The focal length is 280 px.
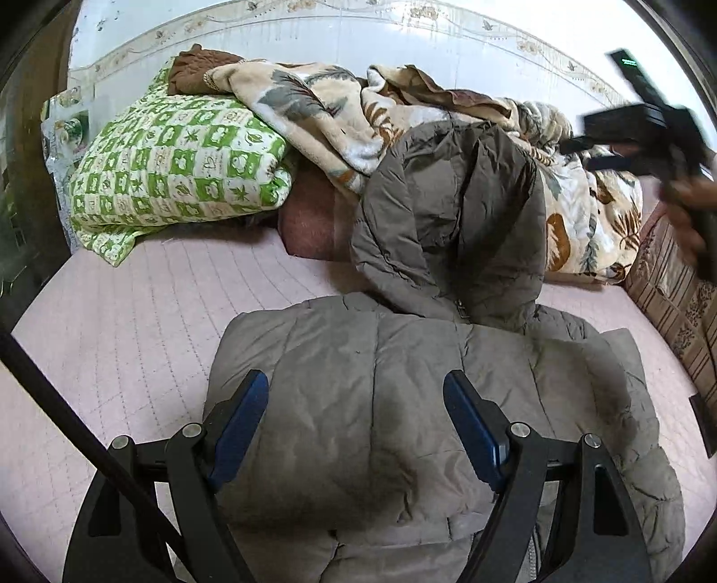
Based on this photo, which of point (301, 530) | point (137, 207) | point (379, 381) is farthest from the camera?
point (137, 207)

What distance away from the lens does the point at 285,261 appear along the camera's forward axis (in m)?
0.42

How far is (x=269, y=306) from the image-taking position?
0.34 meters

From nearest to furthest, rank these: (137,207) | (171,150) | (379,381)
(379,381) → (171,150) → (137,207)

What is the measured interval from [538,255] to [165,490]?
481 mm

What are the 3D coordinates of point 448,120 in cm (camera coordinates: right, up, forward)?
(12.1, 23.6, 29.5)

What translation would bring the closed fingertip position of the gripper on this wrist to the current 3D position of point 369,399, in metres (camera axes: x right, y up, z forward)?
(0.008, -0.029, 0.038)

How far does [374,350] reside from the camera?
7.95 inches

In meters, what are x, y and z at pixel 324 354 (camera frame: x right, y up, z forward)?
(-0.024, -0.040, 0.198)

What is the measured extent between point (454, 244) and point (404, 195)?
129mm

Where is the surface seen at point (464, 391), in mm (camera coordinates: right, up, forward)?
(40, -34, 94)

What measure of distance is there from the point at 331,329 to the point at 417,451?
0.12 meters

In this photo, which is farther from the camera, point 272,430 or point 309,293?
point 309,293

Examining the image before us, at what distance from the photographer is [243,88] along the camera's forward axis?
11.39 inches

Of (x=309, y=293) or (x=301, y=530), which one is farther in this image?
(x=309, y=293)

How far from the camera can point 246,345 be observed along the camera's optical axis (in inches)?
8.04

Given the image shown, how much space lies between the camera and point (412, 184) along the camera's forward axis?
315mm

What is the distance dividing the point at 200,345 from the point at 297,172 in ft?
0.97

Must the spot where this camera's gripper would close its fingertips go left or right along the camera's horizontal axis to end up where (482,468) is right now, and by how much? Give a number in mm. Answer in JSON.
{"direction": "right", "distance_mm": 39}

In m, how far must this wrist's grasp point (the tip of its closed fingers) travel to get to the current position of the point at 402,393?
0.06

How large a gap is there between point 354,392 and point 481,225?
0.994ft

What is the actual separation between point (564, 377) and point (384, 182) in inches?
10.66

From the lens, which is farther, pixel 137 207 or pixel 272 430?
pixel 137 207

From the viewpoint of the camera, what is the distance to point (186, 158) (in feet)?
0.93

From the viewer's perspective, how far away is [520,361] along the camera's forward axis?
0.20 m

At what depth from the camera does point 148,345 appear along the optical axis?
249mm

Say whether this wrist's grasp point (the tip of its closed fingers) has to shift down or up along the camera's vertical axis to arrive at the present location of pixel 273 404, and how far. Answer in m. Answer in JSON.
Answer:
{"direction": "down", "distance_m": 0.032}
